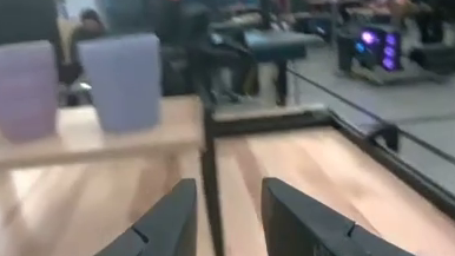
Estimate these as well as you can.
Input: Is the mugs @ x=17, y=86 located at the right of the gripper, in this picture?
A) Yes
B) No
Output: B
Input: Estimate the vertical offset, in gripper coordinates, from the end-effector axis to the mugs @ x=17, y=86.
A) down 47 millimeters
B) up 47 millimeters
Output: A
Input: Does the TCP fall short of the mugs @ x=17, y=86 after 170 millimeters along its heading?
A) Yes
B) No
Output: A
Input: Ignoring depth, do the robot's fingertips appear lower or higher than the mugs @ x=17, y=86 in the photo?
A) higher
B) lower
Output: B
